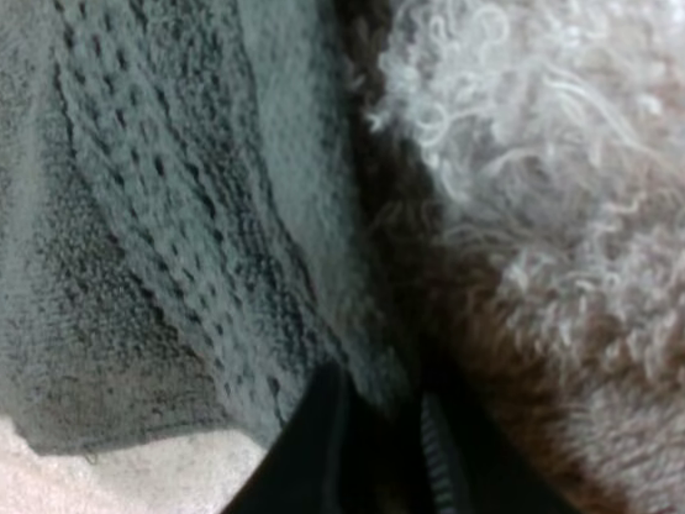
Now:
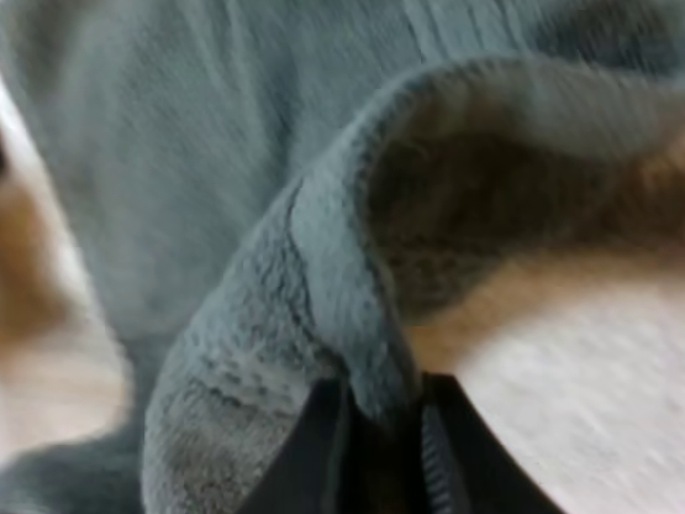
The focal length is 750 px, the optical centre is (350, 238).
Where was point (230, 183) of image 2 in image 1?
out of view
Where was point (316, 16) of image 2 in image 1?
out of view
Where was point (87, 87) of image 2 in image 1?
out of view
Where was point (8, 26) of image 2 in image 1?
out of view
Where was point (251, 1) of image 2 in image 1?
out of view
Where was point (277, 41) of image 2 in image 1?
out of view
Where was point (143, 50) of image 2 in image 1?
out of view
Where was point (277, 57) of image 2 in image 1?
out of view
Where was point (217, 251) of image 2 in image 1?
out of view
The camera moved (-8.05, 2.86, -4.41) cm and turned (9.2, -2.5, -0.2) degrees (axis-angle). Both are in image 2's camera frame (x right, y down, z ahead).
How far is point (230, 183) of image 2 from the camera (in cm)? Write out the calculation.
Match in image 1: out of view, so can't triangulate
Estimated depth ≈ 27.6 cm
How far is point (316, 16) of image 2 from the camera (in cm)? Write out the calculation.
Match in image 1: out of view, so can't triangulate
Estimated depth ≈ 22.8 cm
